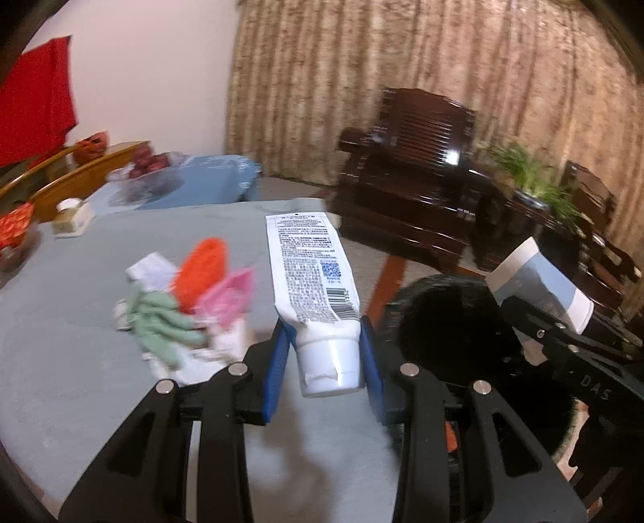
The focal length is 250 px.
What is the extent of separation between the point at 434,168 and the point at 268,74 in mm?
1694

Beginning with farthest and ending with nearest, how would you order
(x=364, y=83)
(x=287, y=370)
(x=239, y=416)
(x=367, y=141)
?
(x=364, y=83) → (x=367, y=141) → (x=287, y=370) → (x=239, y=416)

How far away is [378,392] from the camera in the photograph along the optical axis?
7.4 cm

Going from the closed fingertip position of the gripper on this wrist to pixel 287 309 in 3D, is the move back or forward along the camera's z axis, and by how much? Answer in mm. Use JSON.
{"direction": "back", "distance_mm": 22}

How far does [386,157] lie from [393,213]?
62.0cm

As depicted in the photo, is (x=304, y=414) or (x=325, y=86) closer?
(x=304, y=414)

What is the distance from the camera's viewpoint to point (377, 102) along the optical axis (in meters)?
1.611

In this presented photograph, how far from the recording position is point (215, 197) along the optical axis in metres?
0.595

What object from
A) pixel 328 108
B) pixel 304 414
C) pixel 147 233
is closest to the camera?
pixel 304 414

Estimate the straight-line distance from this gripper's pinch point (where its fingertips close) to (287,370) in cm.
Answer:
13.5

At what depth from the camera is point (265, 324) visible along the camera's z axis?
28.2cm

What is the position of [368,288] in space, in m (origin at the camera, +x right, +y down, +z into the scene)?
(0.200, 0.109, 1.122)

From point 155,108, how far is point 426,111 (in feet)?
6.676

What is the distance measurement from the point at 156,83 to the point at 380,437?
2.251m

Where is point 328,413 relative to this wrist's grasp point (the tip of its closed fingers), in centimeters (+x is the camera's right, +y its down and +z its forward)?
(0.4, 10.4, 7.1)

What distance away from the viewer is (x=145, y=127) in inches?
50.86

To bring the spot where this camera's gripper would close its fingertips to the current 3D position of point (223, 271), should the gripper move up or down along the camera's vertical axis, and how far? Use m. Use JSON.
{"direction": "up", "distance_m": 0.026}

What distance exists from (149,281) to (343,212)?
118.8 cm

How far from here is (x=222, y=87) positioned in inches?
72.38

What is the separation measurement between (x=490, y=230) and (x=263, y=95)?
7.184ft

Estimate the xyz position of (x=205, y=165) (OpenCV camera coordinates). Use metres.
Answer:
(-0.456, -0.380, 0.816)

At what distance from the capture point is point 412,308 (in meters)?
0.302

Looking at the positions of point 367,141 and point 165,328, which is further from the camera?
point 367,141

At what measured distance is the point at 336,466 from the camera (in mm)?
160

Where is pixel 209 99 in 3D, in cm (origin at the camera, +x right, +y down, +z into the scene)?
(-108.4, -154.7, 176.5)

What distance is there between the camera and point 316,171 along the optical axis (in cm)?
216.1

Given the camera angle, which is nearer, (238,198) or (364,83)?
(238,198)
